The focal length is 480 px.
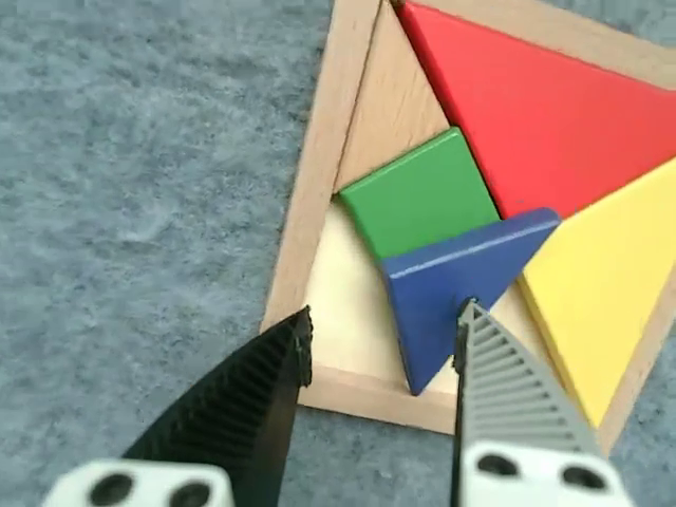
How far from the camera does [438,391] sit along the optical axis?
0.493 feet

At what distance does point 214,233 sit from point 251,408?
5.7 cm

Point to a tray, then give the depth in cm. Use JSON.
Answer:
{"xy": [318, 201], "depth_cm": 12.9}

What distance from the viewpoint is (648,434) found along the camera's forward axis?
0.17 m

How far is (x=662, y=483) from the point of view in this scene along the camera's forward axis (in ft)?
0.56

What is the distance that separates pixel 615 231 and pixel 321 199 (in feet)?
0.27

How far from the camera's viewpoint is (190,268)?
0.14 metres

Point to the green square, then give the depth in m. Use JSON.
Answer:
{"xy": [423, 196], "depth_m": 0.127}

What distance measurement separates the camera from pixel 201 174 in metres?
0.13

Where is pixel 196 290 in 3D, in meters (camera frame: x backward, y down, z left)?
(-0.139, 0.011, 0.041)

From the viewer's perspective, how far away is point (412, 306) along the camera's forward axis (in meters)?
0.13

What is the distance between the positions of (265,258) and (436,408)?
0.07 m

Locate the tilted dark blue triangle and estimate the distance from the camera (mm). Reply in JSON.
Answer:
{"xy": [454, 279], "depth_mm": 128}

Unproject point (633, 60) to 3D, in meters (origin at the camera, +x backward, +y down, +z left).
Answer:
(-0.124, -0.050, -0.077)

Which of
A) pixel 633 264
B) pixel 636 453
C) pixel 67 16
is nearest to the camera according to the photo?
pixel 67 16

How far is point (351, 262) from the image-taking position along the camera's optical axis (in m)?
0.14

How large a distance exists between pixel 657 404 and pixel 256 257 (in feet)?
0.47

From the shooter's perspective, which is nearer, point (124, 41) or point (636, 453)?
point (124, 41)

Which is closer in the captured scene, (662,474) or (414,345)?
(414,345)

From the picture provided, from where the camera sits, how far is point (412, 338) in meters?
0.14
